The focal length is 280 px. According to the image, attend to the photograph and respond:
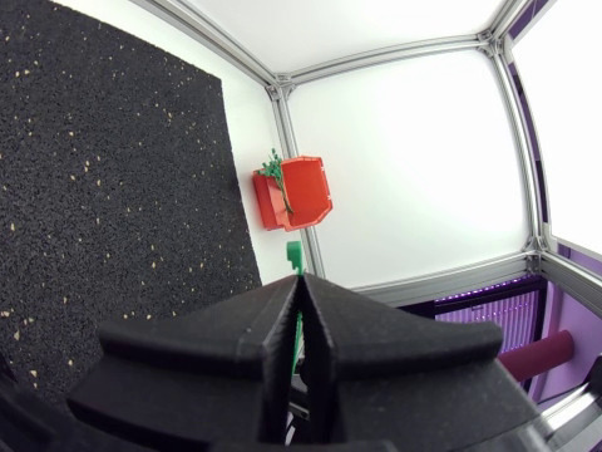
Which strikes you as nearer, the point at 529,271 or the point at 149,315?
the point at 149,315

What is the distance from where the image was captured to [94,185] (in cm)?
22.3

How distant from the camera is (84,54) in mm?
198

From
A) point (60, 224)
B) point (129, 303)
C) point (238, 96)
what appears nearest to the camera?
point (60, 224)

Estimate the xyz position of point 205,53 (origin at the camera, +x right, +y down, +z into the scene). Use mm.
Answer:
(-196, -346, 476)

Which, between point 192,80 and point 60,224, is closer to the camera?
point 60,224

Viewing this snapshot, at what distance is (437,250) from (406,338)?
2.895 ft

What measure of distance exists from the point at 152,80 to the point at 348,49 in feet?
2.036

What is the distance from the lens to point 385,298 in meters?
0.846

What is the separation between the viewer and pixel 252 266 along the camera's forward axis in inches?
20.38

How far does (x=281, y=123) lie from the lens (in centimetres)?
84.8

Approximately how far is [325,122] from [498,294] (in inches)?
97.15

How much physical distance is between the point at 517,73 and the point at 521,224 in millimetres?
486

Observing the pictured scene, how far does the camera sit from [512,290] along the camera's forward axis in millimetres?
2133

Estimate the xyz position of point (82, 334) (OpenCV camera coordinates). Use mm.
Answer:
(-189, 99, 181)

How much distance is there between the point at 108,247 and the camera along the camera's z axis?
23.2 cm

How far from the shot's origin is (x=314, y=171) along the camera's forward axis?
0.745 metres

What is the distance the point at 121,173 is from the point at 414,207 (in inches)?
30.59

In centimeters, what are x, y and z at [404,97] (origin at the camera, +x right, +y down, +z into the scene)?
(31.9, -38.8, 76.6)

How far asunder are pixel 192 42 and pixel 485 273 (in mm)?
988

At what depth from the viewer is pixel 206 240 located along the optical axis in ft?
1.305

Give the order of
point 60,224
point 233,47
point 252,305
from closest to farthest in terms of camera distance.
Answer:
point 252,305 < point 60,224 < point 233,47
